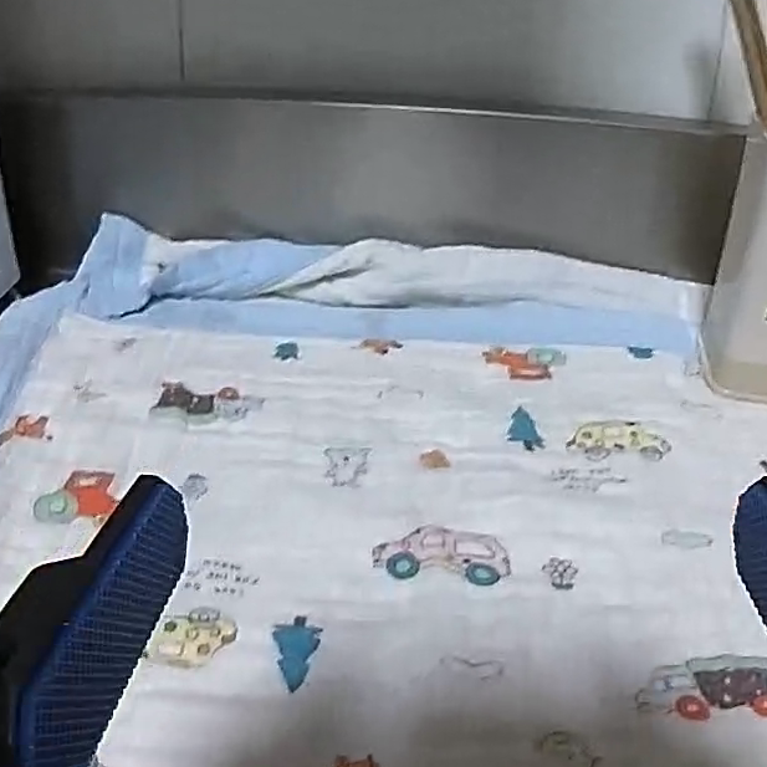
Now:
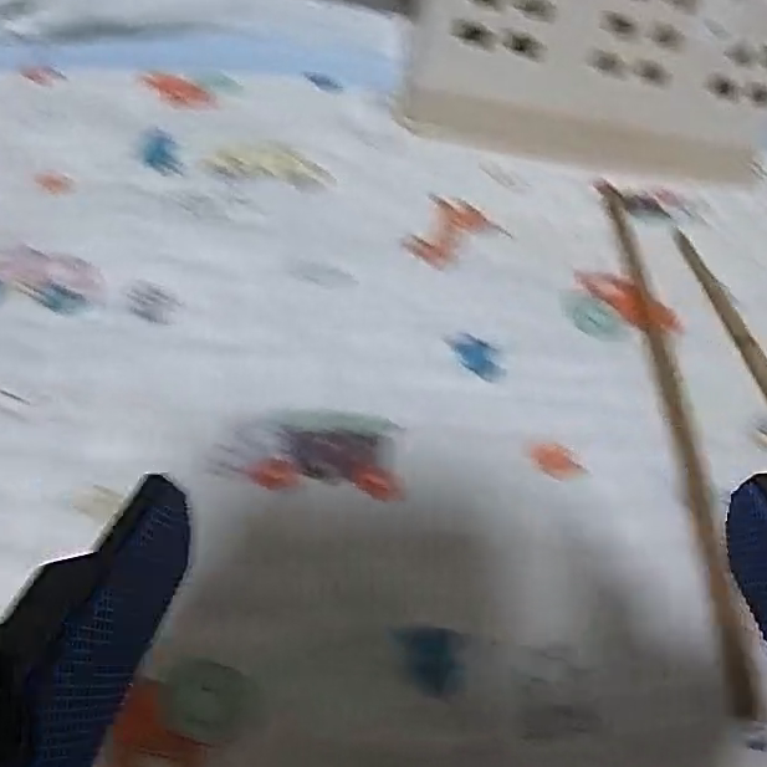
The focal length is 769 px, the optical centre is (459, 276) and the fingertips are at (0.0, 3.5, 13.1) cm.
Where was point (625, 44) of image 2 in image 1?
out of view
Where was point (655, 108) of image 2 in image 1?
out of view
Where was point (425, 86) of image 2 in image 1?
[735, 357]
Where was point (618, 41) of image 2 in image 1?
out of view
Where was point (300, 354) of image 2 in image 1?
[686, 610]
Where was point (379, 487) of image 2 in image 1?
out of view
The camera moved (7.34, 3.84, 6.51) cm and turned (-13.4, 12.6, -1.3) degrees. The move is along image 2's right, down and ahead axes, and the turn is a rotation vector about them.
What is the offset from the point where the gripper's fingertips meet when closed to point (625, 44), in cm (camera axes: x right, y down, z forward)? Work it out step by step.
Same point in image 1: out of view, so can't triangulate
Estimated depth ≈ 32.5 cm
Right of the camera ≈ 7.4 cm
Down from the camera ≈ -10.3 cm
Offset = (right, down, depth) − fingertips = (7.4, -10.3, 32.5) − (0.0, 3.5, 13.1) = (7.4, -13.8, 19.4) cm
Would closing now pinch that exact spot? no
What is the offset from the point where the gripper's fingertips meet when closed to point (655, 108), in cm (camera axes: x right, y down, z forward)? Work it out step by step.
Same point in image 1: out of view, so can't triangulate
Estimated depth ≈ 34.8 cm
Right of the camera ≈ 9.2 cm
Down from the camera ≈ -7.9 cm
Offset = (right, down, depth) − fingertips = (9.2, -7.9, 34.8) − (0.0, 3.5, 13.1) = (9.2, -11.4, 21.7) cm
Would closing now pinch that exact spot? no
